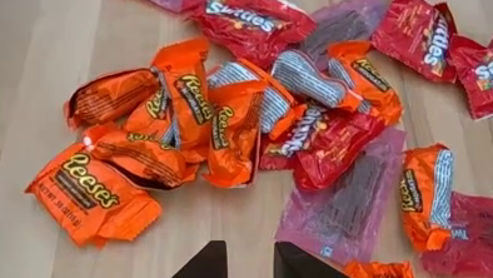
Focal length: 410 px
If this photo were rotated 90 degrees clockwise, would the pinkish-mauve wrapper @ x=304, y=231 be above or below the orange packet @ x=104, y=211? below
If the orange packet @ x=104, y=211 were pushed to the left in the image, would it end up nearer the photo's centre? no
